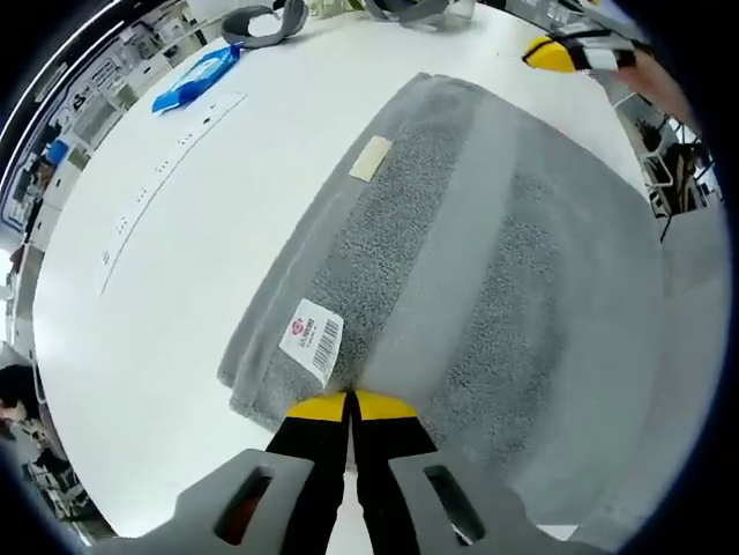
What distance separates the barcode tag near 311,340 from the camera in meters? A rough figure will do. 0.12
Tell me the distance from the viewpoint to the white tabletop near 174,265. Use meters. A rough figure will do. 0.15
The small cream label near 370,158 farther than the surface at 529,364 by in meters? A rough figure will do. 0.05
